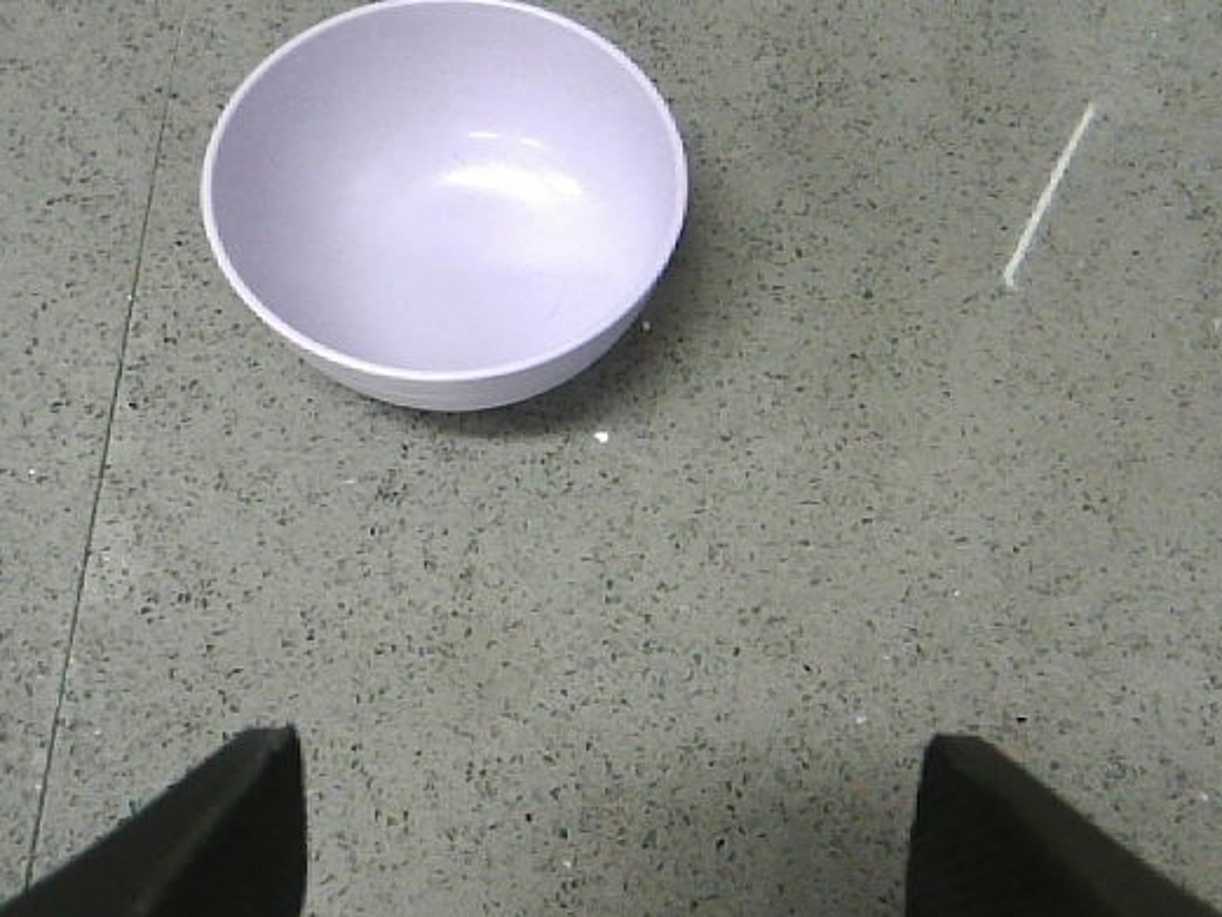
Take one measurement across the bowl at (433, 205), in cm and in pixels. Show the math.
Real span ≈ 13.0 cm
Opposite edges: (202, 205), (683, 205)
Span in the image = 683 − 202 = 481 px
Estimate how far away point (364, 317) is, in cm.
35.4
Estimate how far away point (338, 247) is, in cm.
36.1
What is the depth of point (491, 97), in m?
0.36
